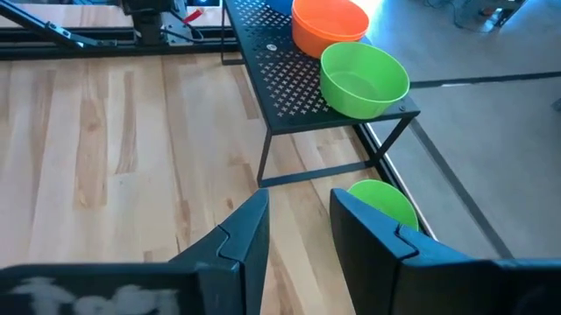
Would the gripper have to move left or right to meet the green bowl seen at x=363, y=78?
Answer: right
In the tool frame, what's the up-or-down component of the offset to the green bowl seen at x=363, y=78 from the tool axis in mm? Count up as positive.
Answer: 15
How much more must the gripper move forward for its fingers to be level with the green bowl seen at x=363, y=78 in mm?
Answer: 340
